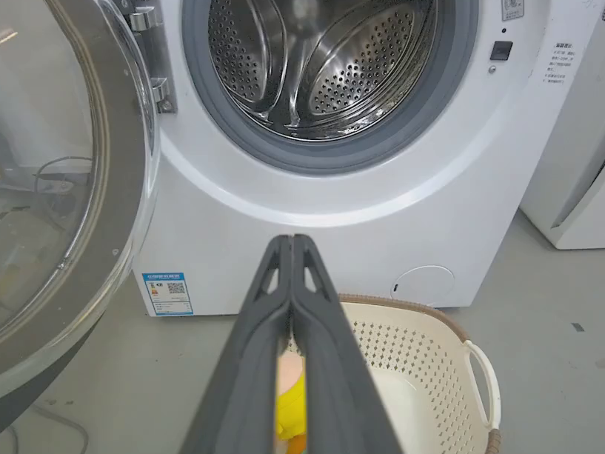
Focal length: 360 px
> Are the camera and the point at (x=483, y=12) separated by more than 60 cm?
No
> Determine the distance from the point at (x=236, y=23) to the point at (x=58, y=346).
About 67.1 cm
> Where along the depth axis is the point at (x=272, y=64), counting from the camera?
About 77.1 cm
